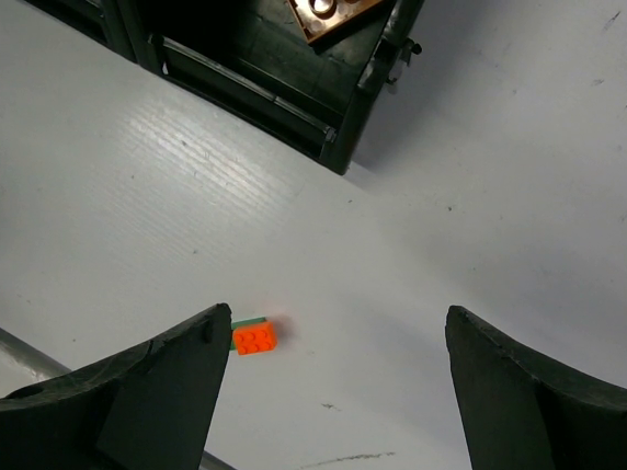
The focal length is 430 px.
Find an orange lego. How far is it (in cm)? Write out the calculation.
Position in the image: (251, 339)
Endpoints: (251, 324), (257, 351)
Size in pixels = √((257 − 251)² + (351 − 324)²) = 28 px
True size ≈ 1.7 cm
Distance = focal length × true size / size in pixels = 430 × 1.7 / 28 = 26.1 cm
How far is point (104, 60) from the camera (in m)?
0.251
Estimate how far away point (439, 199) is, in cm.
25.0
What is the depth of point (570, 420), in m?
0.063
